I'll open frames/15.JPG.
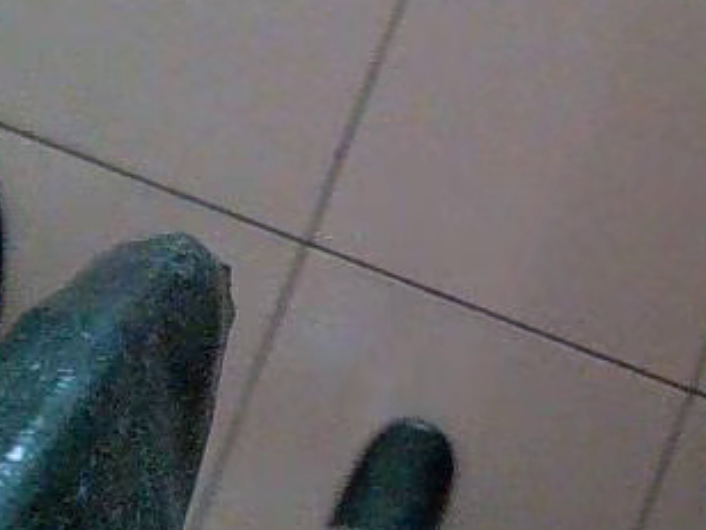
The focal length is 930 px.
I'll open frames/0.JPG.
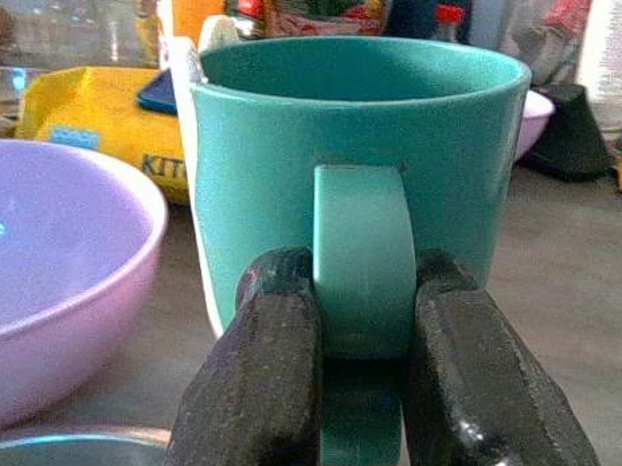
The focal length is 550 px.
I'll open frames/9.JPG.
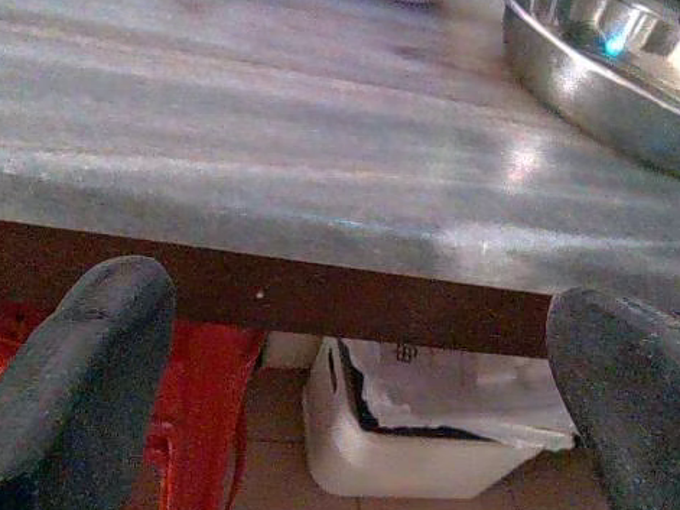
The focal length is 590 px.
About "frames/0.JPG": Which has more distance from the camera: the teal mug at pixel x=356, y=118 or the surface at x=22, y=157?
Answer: the surface at x=22, y=157
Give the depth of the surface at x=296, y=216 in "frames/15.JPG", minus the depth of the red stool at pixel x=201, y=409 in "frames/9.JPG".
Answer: 0.228 m
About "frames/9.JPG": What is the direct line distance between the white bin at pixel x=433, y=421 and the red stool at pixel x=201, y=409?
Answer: 0.373 m
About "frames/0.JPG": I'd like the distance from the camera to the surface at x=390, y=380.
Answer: 0.081 m
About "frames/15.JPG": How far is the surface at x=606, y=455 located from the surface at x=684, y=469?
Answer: 0.058 m
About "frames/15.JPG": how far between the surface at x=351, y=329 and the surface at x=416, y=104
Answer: 0.167 m
